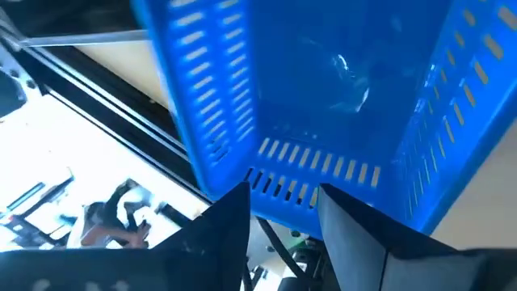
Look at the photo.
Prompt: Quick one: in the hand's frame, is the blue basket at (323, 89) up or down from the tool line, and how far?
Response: Target offset 0.033 metres up.

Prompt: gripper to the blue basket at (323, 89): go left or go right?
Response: Right, judging by the image.

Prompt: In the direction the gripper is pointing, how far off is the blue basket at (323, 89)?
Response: About 0.076 metres.

